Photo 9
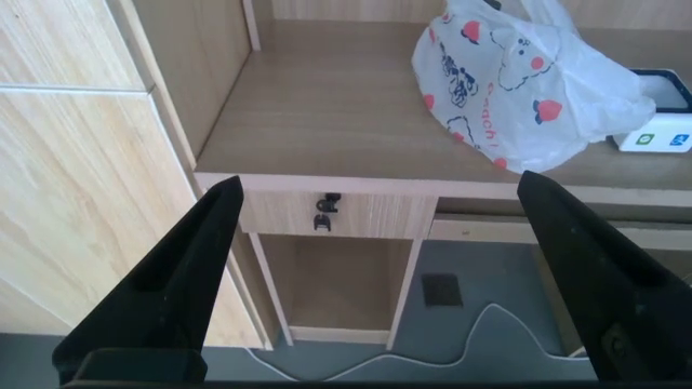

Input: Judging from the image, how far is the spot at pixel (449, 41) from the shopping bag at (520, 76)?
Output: Roughly 13.1 cm.
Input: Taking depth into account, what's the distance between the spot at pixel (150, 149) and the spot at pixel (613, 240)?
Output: Looks like 47.0 cm.
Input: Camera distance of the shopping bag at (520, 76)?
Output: Somewhere near 36.6 cm.
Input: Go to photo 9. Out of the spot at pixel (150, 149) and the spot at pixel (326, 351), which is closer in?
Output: The spot at pixel (150, 149) is closest.
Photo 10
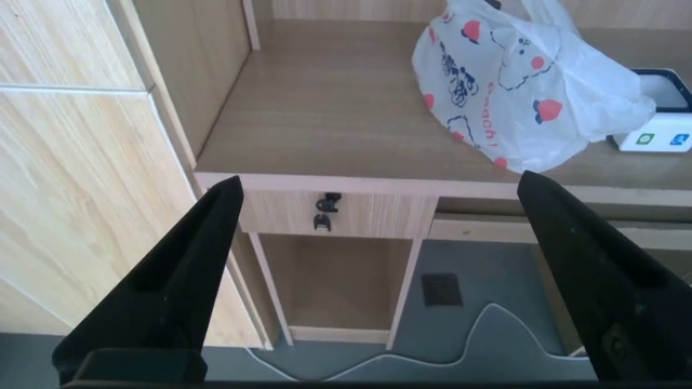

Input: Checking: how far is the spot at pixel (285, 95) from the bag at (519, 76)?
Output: About 34.4 cm, straight-line.
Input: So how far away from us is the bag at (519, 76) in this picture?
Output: Roughly 36.7 cm.
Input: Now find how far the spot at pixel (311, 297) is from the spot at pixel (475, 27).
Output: roughly 75.8 cm
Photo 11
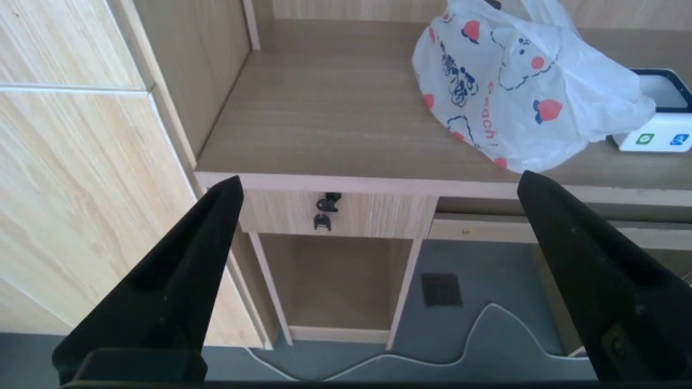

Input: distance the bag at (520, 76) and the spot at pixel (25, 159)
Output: About 60.5 cm, straight-line.
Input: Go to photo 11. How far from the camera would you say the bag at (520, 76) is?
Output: Roughly 36.6 cm from the viewpoint.
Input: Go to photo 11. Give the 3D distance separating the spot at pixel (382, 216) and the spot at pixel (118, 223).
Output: It comes to 40.7 cm.
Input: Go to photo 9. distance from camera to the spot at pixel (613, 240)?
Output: 9.0 cm.
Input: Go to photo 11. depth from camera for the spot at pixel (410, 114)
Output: I'd estimate 53.7 cm.
